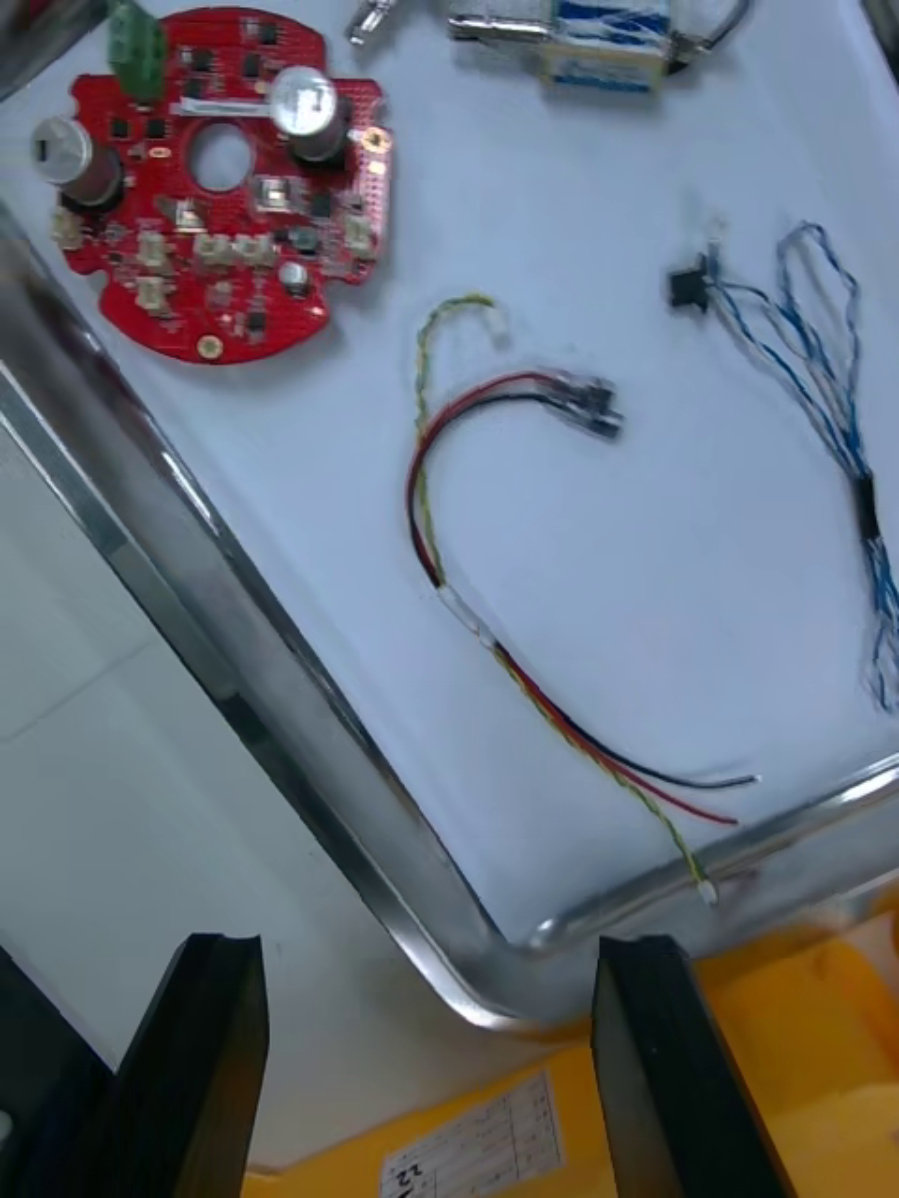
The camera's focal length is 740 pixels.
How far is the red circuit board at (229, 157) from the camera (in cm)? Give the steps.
True size: about 9.1 cm
Edge pixels: (211, 364), (242, 10)
Size in pixels = sqrt((242 - 211)^2 + (364 - 10)^2) = 355 px
Distance from the camera = focal length * true size / size in pixels = 740 * 9.1 / 355 = 19.0 cm
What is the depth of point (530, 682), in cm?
23.2
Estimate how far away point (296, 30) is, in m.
0.189
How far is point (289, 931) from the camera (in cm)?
27.4
